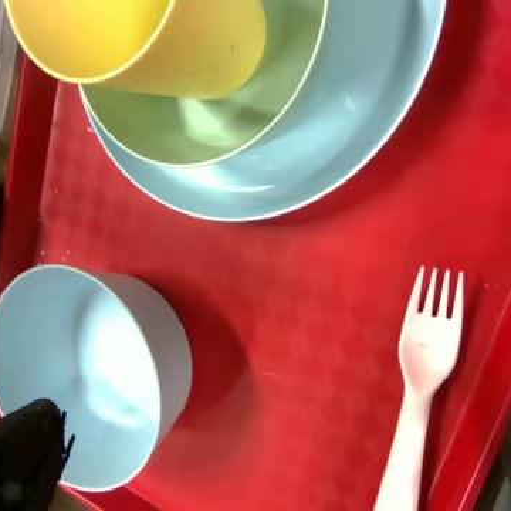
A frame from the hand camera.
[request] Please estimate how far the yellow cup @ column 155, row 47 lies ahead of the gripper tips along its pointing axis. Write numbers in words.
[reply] eight centimetres
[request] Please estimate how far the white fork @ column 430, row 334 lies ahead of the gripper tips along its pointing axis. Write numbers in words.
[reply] ten centimetres
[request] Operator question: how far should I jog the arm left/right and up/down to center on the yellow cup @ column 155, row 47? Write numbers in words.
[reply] left four centimetres; up seven centimetres
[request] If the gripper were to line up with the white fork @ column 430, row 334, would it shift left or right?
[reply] right
